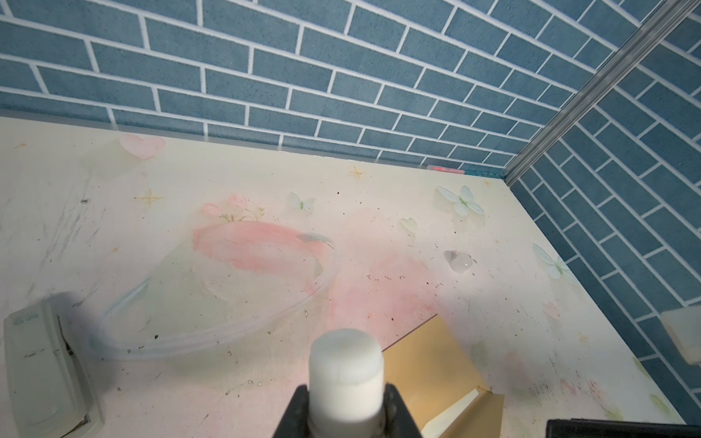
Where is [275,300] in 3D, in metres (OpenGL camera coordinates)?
(-0.090, -0.092, -0.308)

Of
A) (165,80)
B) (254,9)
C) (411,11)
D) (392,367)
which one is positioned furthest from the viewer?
(411,11)

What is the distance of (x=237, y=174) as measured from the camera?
40.7 cm

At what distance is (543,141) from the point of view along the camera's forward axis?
69.5 centimetres

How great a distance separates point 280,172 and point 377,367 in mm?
406

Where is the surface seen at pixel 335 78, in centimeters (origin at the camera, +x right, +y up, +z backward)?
(-2.7, 21.2, -45.5)

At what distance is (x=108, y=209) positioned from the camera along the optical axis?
0.304 metres

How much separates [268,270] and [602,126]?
29.61 inches

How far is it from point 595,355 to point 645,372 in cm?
12.1

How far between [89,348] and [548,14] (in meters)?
0.743

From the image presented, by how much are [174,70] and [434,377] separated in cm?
52.0

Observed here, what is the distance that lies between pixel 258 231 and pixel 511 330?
1.359 feet

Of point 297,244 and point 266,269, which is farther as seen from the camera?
point 297,244

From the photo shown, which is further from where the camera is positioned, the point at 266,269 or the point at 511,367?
the point at 511,367

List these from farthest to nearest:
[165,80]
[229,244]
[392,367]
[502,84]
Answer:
1. [502,84]
2. [165,80]
3. [229,244]
4. [392,367]

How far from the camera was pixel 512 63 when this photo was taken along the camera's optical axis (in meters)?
0.528

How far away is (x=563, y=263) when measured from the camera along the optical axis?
59.8 cm

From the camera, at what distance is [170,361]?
0.235 meters

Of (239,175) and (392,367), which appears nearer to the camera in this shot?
(392,367)

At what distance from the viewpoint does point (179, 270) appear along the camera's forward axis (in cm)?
29.0

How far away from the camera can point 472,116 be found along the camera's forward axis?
59.6 cm

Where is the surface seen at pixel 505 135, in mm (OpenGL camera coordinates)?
(375, 184, -670)

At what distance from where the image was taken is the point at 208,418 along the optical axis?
0.219 m
